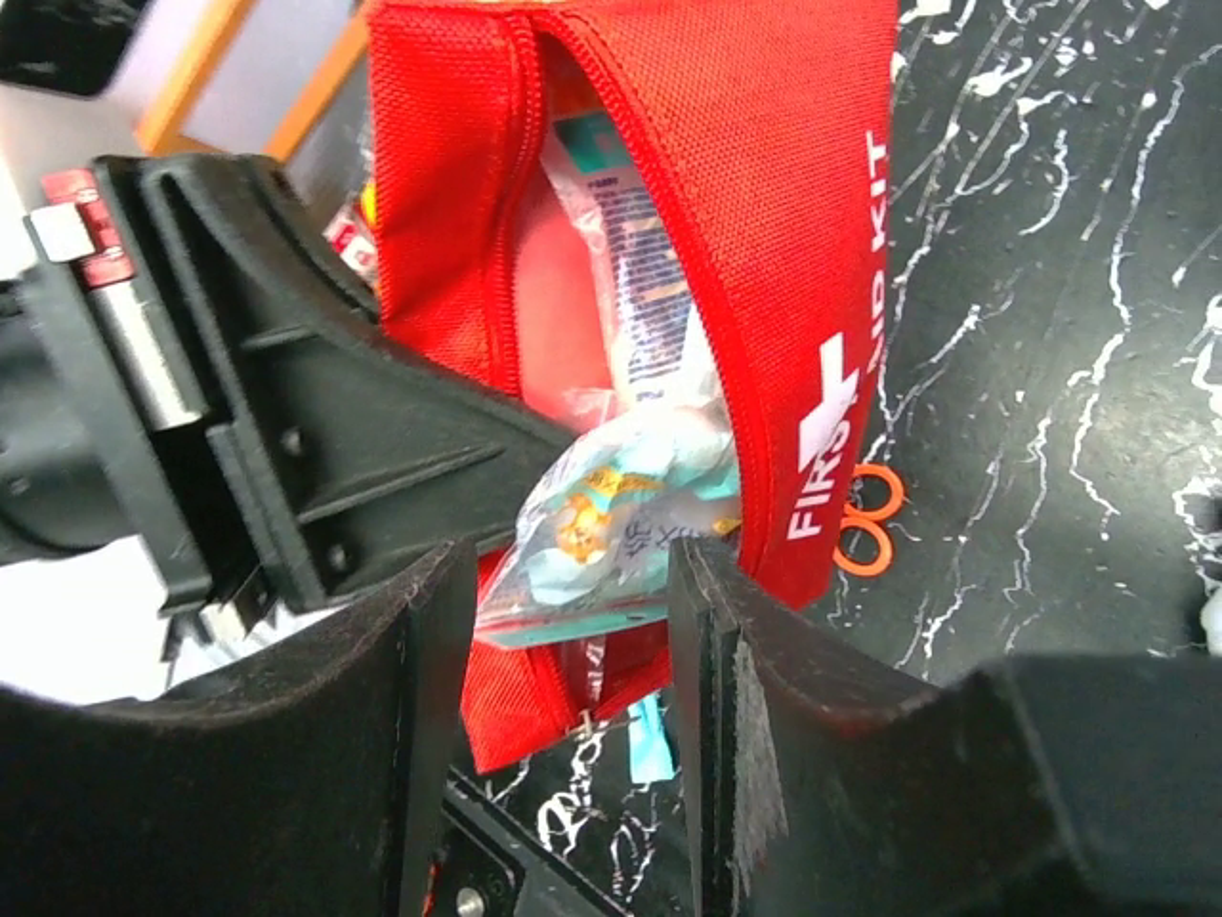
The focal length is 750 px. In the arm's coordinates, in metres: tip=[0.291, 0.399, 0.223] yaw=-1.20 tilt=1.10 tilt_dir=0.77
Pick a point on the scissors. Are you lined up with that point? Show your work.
Scissors: pixel (863, 520)
Where the gripper would land if lowered vertically: (632, 548)
Gap right in the image: about -0.003 m
Gap up in the image: about 0.008 m
Image right, in the arm's axes = (cos(yaw), sin(yaw)) = (cos(-1.20), sin(-1.20)) = (0.362, -0.932)
Image up, in the arm's axes = (-sin(yaw), cos(yaw)) = (0.932, 0.362)
Move = gap right * image right + gap up * image up = -0.003 * (0.362, -0.932) + 0.008 * (0.932, 0.362) = (0.006, 0.006) m
New position = tip + move = (0.291, 0.399) + (0.006, 0.006) = (0.297, 0.405) m
Length of the move = sqrt(0.006^2 + 0.006^2) = 0.008 m
Lined up (within 0.02 m)? 0.008 < 0.02, so yes
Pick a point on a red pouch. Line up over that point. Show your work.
Red pouch: pixel (745, 104)
Where the gripper would land if lowered vertically: (632, 548)
Gap right in the image: about 0.039 m
Gap up in the image: about 0.080 m
Image right, in the arm's axes = (cos(yaw), sin(yaw)) = (cos(-1.20), sin(-1.20)) = (0.362, -0.932)
Image up, in the arm's axes = (-sin(yaw), cos(yaw)) = (0.932, 0.362)
Move = gap right * image right + gap up * image up = 0.039 * (0.362, -0.932) + 0.080 * (0.932, 0.362) = (0.089, -0.007) m
New position = tip + move = (0.291, 0.399) + (0.089, -0.007) = (0.380, 0.392) m
Length of the move = sqrt(0.089^2 + (-0.007)^2) = 0.089 m
Lined up before the move (within 0.02 m)? 0.089 >= 0.02, so no
